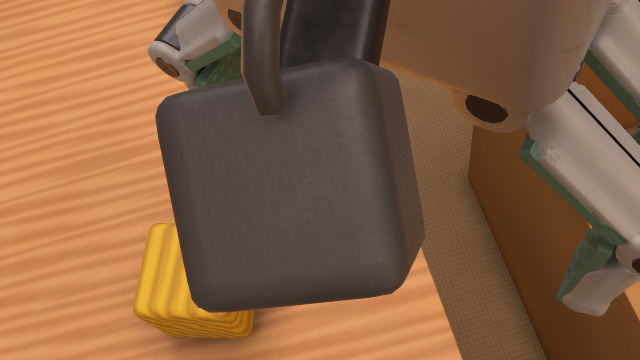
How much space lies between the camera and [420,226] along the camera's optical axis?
72mm

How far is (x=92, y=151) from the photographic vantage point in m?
0.65

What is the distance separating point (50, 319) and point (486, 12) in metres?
0.57

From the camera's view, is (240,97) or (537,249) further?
(537,249)

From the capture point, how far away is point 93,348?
1.789ft

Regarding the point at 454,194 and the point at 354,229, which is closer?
the point at 354,229

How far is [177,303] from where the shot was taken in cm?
46.5

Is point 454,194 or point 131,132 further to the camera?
point 454,194

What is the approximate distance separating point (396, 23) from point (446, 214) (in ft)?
4.16

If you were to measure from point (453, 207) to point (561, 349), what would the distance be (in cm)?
39.5

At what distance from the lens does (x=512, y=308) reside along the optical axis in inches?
48.12

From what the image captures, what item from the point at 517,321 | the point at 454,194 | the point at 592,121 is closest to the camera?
the point at 592,121

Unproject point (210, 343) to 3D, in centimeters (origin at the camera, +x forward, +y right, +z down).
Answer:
(52.9, -9.6, 14.3)

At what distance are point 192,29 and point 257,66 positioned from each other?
0.12 m

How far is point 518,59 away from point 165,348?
1.640ft

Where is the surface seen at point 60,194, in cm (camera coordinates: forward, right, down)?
(62.9, -27.0, 1.5)

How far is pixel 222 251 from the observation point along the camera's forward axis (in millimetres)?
61

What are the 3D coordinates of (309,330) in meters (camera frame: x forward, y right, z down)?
(0.520, -0.009, 0.129)

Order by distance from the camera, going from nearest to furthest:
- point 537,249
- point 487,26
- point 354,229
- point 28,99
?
point 354,229
point 487,26
point 28,99
point 537,249

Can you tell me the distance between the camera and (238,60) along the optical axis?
0.19m

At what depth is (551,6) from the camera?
82 millimetres

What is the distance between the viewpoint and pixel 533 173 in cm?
90.5
